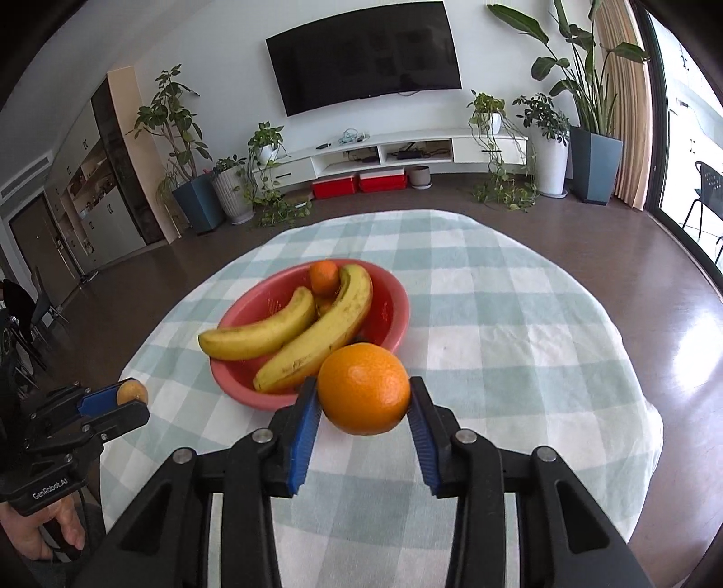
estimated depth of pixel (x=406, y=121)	1.71 meters.
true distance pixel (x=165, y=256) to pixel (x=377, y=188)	2.14 meters.
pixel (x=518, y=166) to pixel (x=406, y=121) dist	0.90 meters.
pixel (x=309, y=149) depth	1.89 meters.
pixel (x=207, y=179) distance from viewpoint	1.98 meters.
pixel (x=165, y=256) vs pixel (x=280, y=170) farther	Pixel (x=165, y=256).
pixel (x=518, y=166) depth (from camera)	1.54 meters.
